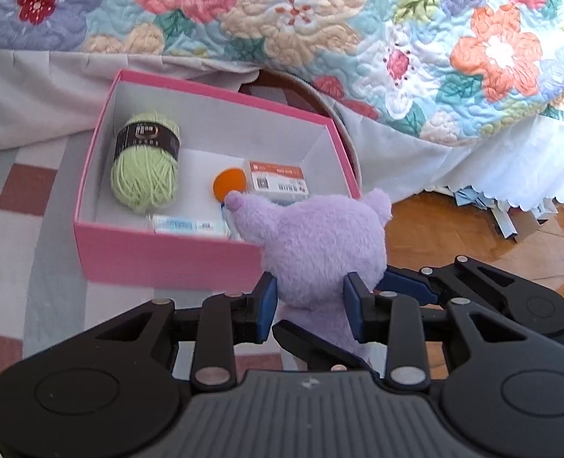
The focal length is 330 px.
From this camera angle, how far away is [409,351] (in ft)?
0.23

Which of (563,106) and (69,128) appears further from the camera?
(563,106)

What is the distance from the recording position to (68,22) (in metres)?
0.26

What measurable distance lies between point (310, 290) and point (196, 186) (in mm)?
300

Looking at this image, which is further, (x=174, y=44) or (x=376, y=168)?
(x=376, y=168)

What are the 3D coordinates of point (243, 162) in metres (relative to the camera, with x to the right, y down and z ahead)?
(-0.056, -0.094, 0.466)

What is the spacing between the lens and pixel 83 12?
26.1 centimetres

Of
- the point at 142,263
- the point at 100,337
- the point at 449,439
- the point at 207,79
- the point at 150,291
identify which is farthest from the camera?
the point at 207,79

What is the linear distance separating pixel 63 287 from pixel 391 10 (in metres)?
0.47

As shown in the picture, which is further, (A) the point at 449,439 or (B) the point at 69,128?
(B) the point at 69,128

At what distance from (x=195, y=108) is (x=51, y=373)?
37.0 cm

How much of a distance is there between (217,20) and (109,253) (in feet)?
0.94

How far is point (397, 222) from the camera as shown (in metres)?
0.58

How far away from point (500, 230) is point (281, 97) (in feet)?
2.33

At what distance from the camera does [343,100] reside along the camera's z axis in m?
0.42

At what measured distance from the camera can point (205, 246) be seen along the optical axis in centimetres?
26.0

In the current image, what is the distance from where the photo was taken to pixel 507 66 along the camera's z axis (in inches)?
13.93

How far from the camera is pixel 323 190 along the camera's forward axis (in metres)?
0.43

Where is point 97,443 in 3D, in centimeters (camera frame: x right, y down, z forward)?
(-3.2, 3.7, 4.1)

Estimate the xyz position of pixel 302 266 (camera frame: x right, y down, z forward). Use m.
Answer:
(0.009, 0.017, 0.148)

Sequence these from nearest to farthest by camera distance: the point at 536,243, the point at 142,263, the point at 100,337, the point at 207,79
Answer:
the point at 100,337 < the point at 142,263 < the point at 207,79 < the point at 536,243

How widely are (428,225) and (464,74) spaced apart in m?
0.33

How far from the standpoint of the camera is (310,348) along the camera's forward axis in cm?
13.9
